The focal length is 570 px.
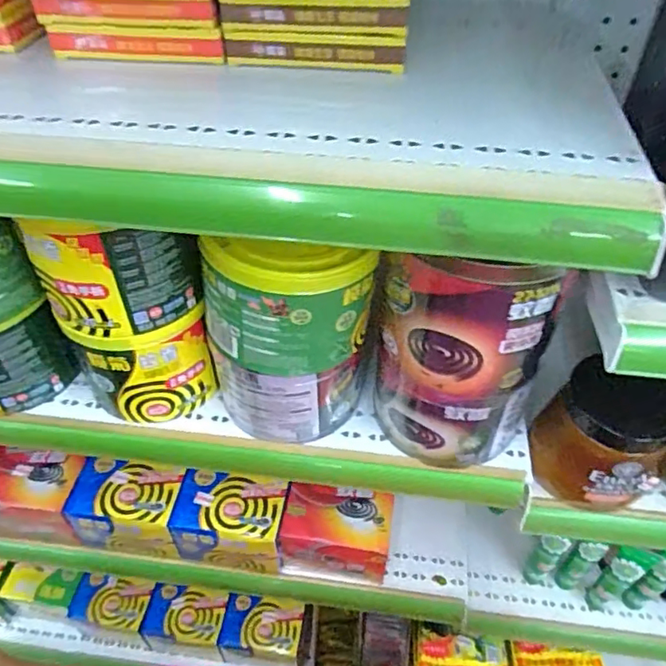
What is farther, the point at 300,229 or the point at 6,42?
the point at 6,42

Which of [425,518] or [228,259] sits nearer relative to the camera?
[228,259]

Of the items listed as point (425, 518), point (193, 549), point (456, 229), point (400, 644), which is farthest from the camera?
point (400, 644)

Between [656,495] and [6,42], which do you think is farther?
[656,495]

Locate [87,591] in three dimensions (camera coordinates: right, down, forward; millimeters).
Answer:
(-436, 459, 1005)

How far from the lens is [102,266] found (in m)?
0.396

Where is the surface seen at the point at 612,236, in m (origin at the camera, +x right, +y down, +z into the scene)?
(0.144, -0.050, 0.293)

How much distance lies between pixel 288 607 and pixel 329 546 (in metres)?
0.393

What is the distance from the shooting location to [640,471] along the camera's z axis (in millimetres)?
465

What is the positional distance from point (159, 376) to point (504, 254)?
12.22 inches

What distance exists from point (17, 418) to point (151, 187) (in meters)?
0.335

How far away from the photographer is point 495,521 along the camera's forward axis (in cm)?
84.2

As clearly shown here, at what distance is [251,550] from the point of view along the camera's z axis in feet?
2.293

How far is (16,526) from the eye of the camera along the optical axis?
74.0 centimetres

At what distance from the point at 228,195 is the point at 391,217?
0.294ft

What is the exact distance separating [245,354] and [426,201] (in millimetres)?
197

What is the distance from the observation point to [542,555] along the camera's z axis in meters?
0.729

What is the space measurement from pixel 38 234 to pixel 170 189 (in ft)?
0.411

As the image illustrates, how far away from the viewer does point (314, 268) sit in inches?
15.18

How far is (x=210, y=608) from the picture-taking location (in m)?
0.993

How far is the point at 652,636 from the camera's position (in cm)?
74.7

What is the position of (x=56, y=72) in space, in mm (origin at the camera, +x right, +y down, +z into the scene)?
(-214, -202, 438)

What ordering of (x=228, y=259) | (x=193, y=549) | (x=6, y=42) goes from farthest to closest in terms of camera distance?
(x=193, y=549), (x=6, y=42), (x=228, y=259)
